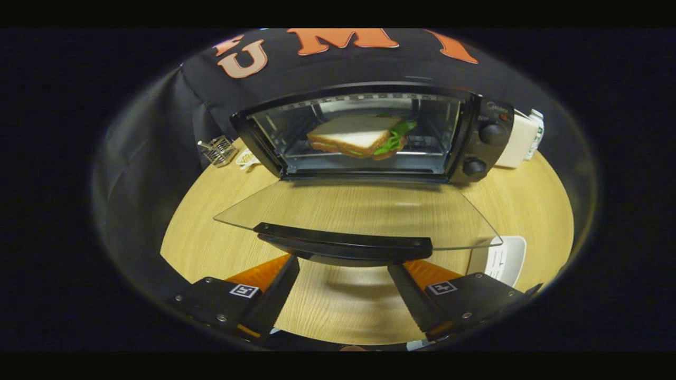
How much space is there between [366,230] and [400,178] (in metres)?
0.107

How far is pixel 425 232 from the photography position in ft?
0.736

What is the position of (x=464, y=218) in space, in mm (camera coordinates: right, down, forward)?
(184, 38, 213)

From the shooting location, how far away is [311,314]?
0.686ft

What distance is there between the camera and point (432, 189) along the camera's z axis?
25.4 centimetres

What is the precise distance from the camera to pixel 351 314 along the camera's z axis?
194 mm

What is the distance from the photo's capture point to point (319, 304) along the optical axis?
0.216 meters

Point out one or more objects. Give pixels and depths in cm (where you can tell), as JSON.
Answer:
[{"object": "black toaster oven", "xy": [475, 132], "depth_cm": 13.6}, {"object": "clear glass oven door", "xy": [354, 210]}, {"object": "round light-wood desk", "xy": [533, 210]}, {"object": "small wire basket", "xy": [217, 150]}]

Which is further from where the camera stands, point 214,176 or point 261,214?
point 214,176

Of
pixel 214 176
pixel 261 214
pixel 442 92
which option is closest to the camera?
pixel 442 92

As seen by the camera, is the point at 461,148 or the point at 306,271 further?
the point at 306,271

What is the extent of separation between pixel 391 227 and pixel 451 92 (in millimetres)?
220

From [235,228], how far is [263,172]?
0.180 metres

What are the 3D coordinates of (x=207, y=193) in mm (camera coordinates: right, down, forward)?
(-513, -15, 509)

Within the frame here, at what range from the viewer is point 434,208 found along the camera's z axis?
0.781 ft

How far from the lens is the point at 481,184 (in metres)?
0.232

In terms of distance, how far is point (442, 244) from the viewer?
20.7cm

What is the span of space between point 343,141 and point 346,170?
0.077 meters
